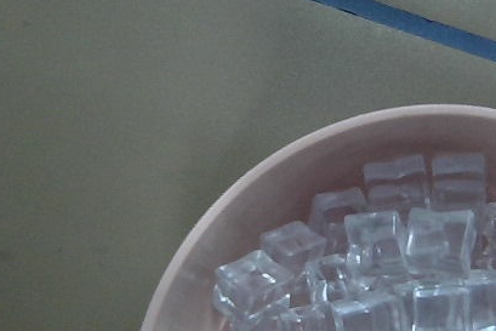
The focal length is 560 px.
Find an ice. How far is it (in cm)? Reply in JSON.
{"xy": [440, 238], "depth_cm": 21.8}
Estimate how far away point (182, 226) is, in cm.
27.7
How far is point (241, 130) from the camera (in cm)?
27.9
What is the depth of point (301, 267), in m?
0.231
